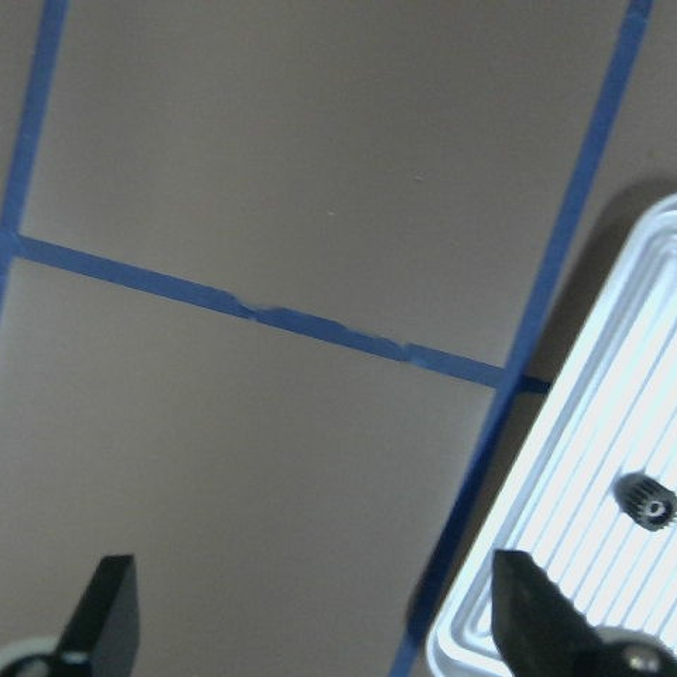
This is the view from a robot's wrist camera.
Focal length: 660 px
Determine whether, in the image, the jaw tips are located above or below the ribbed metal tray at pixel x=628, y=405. below
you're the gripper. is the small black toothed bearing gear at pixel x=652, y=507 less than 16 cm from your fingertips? nope
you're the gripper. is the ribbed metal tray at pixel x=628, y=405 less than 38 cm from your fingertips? yep
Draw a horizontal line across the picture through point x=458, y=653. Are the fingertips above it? yep
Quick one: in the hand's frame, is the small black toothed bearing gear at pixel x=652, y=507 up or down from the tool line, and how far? down: 3.8 cm
